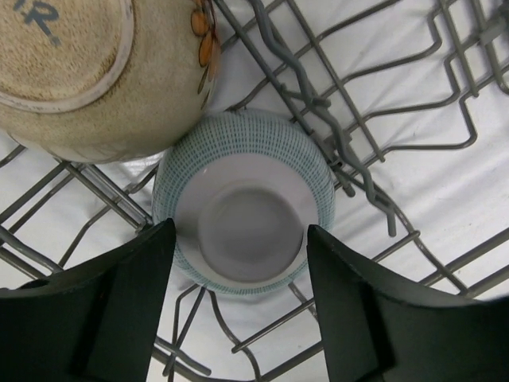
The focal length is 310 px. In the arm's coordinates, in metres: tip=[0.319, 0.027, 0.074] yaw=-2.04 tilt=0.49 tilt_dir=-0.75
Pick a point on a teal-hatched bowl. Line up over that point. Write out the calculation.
Teal-hatched bowl: pixel (242, 200)
Where the gripper would land: (241, 230)
Error right in the picture ≈ 0.000 m
Error up in the picture ≈ 0.017 m
Picture right, in the arm's axes = (cos(yaw), sin(yaw)) = (cos(-2.04), sin(-2.04)) = (-0.452, -0.892)
Picture up, in the arm's axes = (-sin(yaw), cos(yaw)) = (0.892, -0.452)
Move = error right × picture right + error up × picture up = 0.000 × (-0.452, -0.892) + 0.017 × (0.892, -0.452) = (0.015, -0.008) m
Target = tip + move = (0.319, 0.027) + (0.015, -0.008) = (0.334, 0.019) m
Length of the move = √(0.015² + (-0.008)²) = 0.017 m
Lined up before moving (within 0.02 m)? 0.017 < 0.02, so yes
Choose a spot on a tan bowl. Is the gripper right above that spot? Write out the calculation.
Tan bowl: pixel (104, 88)
Where the gripper would land: (241, 230)
Error right in the picture ≈ -0.047 m
Error up in the picture ≈ 0.067 m
Picture right, in the arm's axes = (cos(yaw), sin(yaw)) = (cos(-2.04), sin(-2.04)) = (-0.452, -0.892)
Picture up, in the arm's axes = (-sin(yaw), cos(yaw)) = (0.892, -0.452)
Move = error right × picture right + error up × picture up = -0.047 × (-0.452, -0.892) + 0.067 × (0.892, -0.452) = (0.081, 0.012) m
Target = tip + move = (0.319, 0.027) + (0.081, 0.012) = (0.400, 0.039) m
Length of the move = √(0.081² + 0.012²) = 0.082 m
Lined up (within 0.02 m)? 0.082 ≥ 0.02, so no
